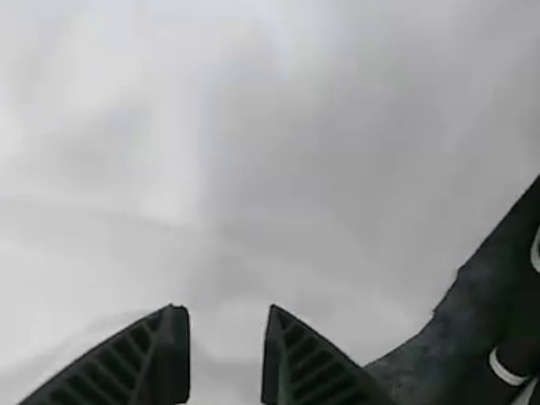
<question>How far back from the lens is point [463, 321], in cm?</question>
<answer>15.7</answer>
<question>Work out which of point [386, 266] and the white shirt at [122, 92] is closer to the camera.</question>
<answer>white shirt at [122, 92]</answer>
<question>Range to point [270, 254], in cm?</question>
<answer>14.0</answer>
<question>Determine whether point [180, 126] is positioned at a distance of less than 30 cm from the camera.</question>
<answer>yep</answer>
